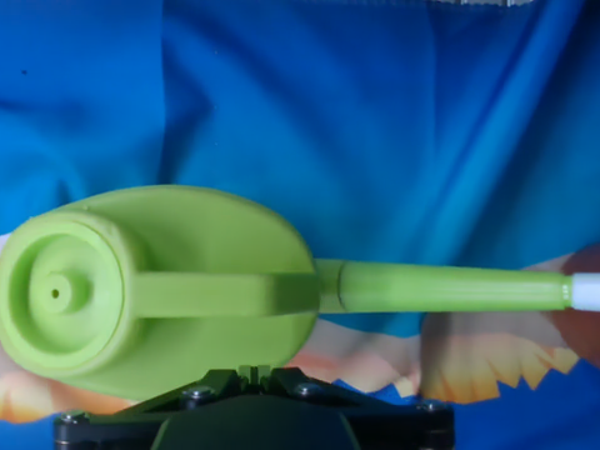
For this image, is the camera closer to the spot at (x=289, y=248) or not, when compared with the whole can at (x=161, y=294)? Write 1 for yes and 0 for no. 0
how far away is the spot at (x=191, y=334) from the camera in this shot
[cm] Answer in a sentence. The estimated depth of the spot at (x=191, y=334) from the camera is 28.1cm.
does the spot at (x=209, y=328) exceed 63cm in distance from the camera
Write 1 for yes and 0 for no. 0
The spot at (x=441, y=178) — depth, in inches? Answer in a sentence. Looking through the camera, the spot at (x=441, y=178) is about 17.2in away.
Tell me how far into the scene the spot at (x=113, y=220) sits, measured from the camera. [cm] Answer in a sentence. In this image, the depth of the spot at (x=113, y=220) is roughly 26.5cm.
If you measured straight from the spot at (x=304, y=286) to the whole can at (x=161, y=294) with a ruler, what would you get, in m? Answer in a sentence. distance from the spot at (x=304, y=286) to the whole can at (x=161, y=294) is roughly 0.071m
